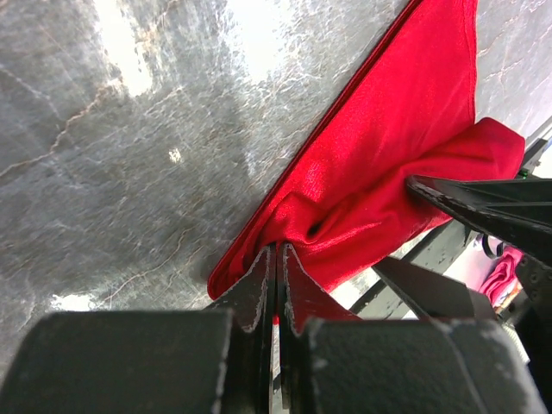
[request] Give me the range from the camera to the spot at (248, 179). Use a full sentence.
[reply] The depth of the spot at (248, 179) is 128 mm.
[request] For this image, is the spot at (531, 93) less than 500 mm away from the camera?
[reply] Yes.
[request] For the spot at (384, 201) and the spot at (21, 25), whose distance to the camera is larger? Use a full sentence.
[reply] Between the spot at (384, 201) and the spot at (21, 25), the more distant from the lens is the spot at (384, 201).
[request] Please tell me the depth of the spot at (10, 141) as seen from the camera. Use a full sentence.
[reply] The camera's distance to the spot at (10, 141) comes out to 73 mm.
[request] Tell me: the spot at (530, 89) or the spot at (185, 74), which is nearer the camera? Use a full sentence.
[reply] Between the spot at (530, 89) and the spot at (185, 74), the one closer to the camera is the spot at (185, 74).
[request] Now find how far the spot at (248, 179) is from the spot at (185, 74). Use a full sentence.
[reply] Between the spot at (185, 74) and the spot at (248, 179), the distance is 46 mm.
